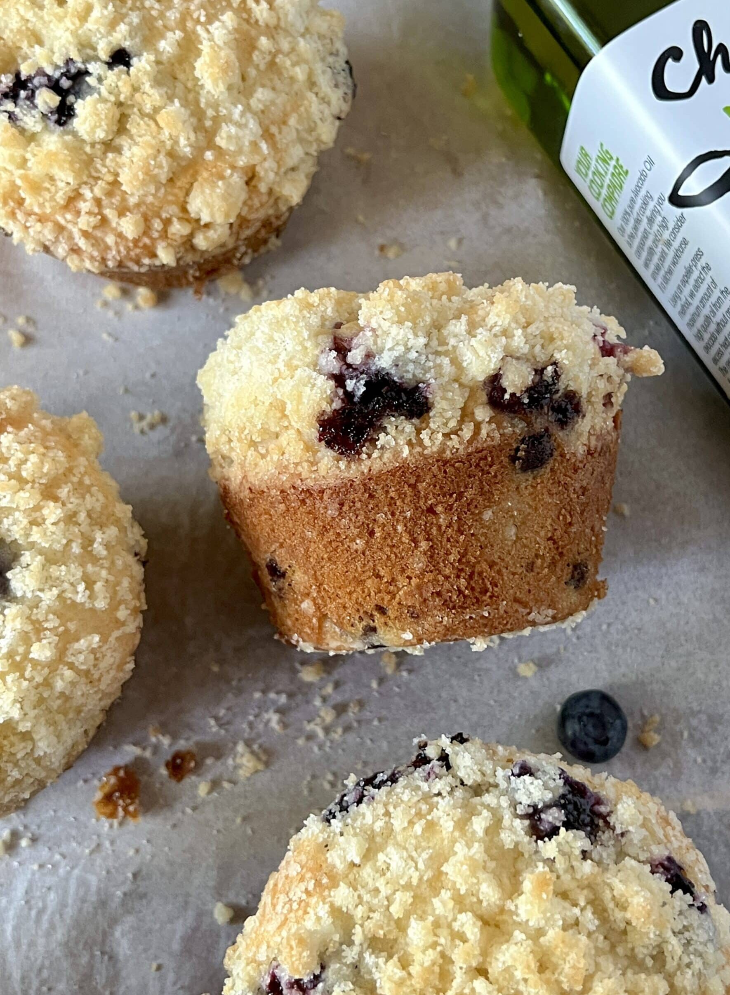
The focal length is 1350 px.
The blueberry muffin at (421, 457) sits 21 centimeters from the camera.
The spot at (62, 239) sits 23 centimeters from the camera.
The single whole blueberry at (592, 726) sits 25 centimeters from the camera.
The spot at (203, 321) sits 27 centimeters from the camera.
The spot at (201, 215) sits 23 centimeters from the camera.
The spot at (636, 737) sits 26 centimeters from the camera.
